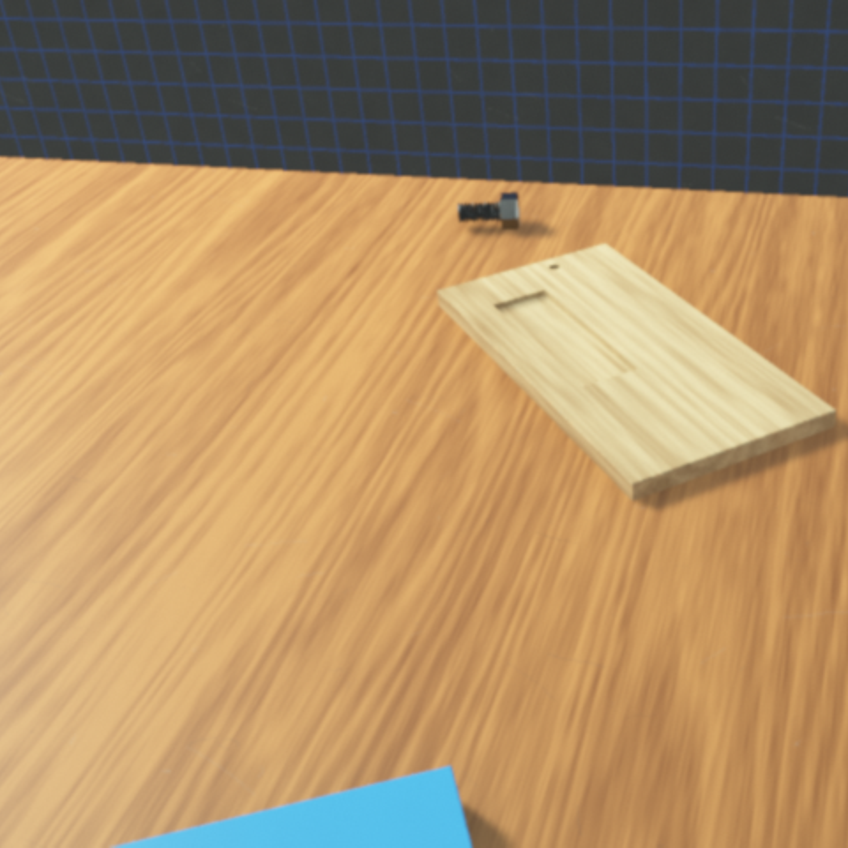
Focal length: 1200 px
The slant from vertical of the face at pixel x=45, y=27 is 0 deg.
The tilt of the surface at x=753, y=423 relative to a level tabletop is 0 deg.
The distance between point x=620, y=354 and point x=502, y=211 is 6.7 inches.
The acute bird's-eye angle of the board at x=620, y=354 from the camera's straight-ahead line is 18 deg.
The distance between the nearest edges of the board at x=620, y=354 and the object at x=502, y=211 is 2.2 inches.
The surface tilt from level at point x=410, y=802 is 0 deg.
